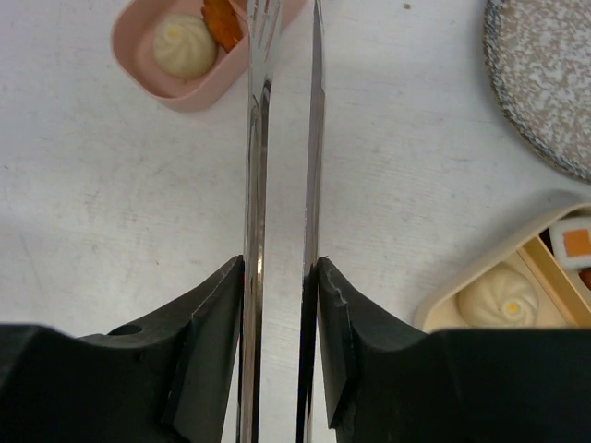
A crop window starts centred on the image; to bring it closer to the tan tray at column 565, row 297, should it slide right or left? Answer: Right
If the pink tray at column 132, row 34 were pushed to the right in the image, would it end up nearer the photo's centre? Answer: Yes
